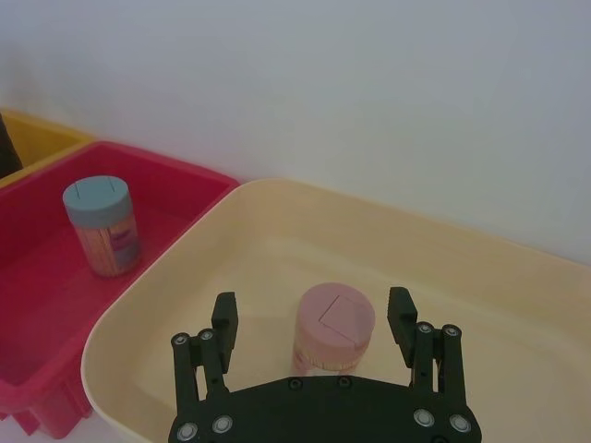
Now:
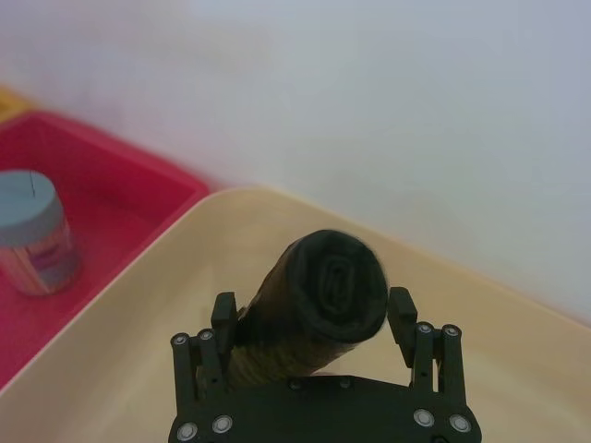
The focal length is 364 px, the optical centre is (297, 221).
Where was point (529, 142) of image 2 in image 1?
[473, 111]
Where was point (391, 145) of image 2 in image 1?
[376, 129]
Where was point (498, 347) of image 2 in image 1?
[487, 290]
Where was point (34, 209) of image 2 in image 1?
[115, 198]
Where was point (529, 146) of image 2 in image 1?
[474, 114]
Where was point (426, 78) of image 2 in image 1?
[393, 75]
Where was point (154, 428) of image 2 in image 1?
hidden
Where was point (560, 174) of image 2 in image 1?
[500, 132]
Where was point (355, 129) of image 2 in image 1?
[348, 121]
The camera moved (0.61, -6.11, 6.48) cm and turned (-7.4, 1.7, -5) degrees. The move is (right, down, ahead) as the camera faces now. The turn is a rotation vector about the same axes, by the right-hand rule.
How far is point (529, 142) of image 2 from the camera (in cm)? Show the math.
Same point in image 1: (473, 111)
Lens distortion: small
With the camera's turn undone = (473, 111) rotated by (7.4, -1.7, 5) degrees = (479, 76)
Disparity in y = 76 − 142 = -66 px
Pixels from centre = 76 − 221 = -145 px
Depth = (focal length × move down − pixels from centre × move ahead) / disparity = (364 × (-6.11) − (-145) × 6.48) / (-66) = (-2224.04 − (-939.6)) / (-66) = -1284.44 / (-66) = 19.5 cm
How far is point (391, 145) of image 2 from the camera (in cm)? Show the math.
Same point in image 1: (376, 129)
Lens distortion: small
With the camera's turn undone = (376, 129) rotated by (7.4, -1.7, 5) degrees = (378, 85)
Disparity in y = 85 − 145 = -60 px
Pixels from centre = 85 − 221 = -136 px
Depth = (focal length × move down − pixels from centre × move ahead) / disparity = (364 × (-6.11) − (-136) × 6.48) / (-60) = (-2224.04 − (-881.28)) / (-60) = -1342.76 / (-60) = 22.4 cm
